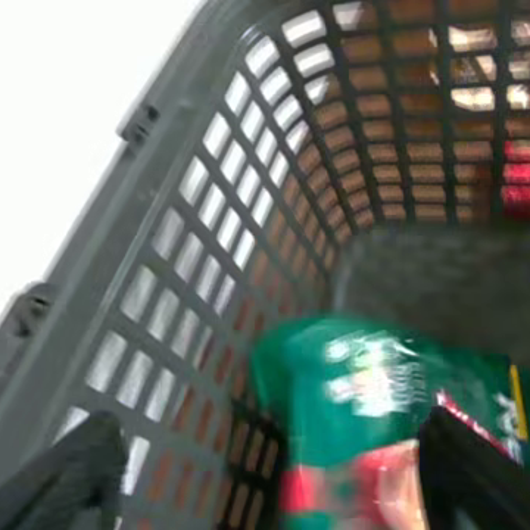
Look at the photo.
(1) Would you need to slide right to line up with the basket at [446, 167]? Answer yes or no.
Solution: Yes.
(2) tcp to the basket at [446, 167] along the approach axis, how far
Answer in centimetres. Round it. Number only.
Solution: 30
